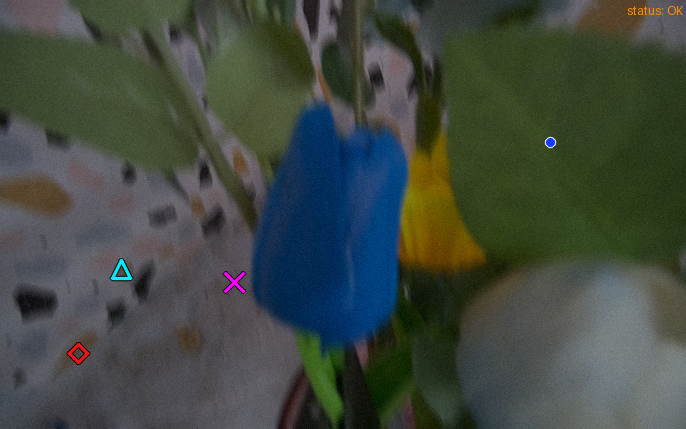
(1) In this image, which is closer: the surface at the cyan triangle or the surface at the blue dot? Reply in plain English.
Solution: In this photo, of the surface at the cyan triangle and the surface at the blue dot, the one closer to the camera is the surface at the blue dot.
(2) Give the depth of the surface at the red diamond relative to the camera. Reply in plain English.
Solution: The distance from the camera to the surface at the red diamond is 34 centimetres.
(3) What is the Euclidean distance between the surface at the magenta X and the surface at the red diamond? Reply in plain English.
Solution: The surface at the magenta X and the surface at the red diamond are 22 centimetres apart.
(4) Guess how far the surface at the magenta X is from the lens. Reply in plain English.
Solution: The camera's distance to the surface at the magenta X comes out to 40 centimetres.
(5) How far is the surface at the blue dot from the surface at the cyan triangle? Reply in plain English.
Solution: A string stretched from the surface at the blue dot to the surface at the cyan triangle would measure 50 centimetres.
